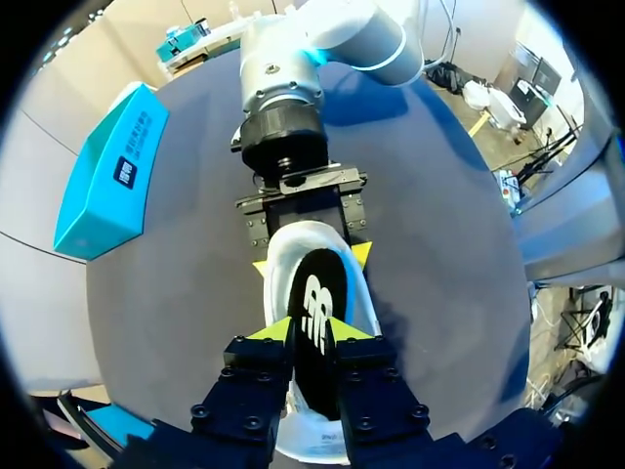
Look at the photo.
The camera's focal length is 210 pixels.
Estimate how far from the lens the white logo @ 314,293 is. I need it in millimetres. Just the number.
129

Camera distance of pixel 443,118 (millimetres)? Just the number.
282

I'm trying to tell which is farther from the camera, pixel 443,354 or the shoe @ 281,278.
pixel 443,354

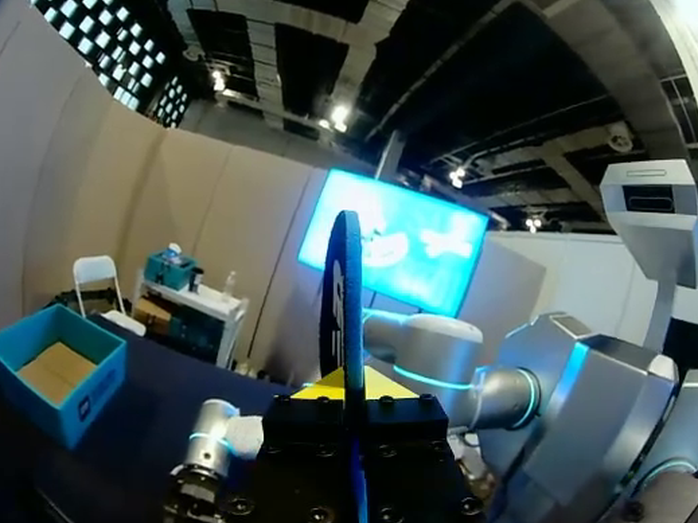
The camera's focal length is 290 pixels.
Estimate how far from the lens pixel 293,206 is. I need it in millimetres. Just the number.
2261

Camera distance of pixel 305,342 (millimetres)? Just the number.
2280

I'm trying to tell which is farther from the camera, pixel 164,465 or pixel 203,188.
pixel 203,188

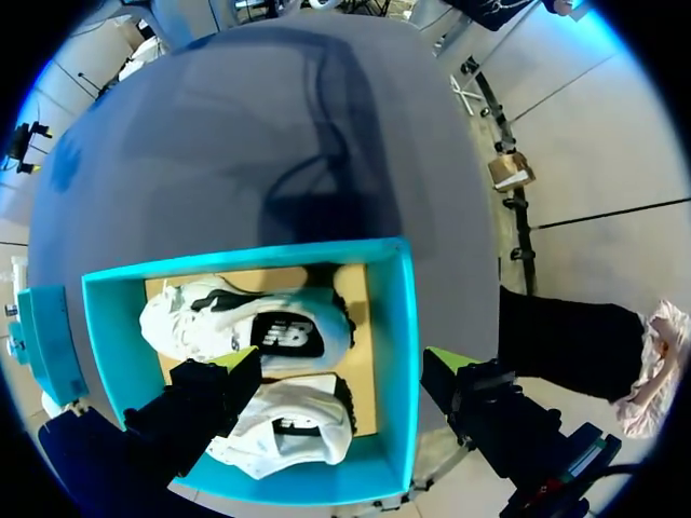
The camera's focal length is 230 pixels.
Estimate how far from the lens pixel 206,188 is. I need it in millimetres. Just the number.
290

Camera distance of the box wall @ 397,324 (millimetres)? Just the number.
194

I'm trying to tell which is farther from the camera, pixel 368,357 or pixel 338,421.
pixel 368,357

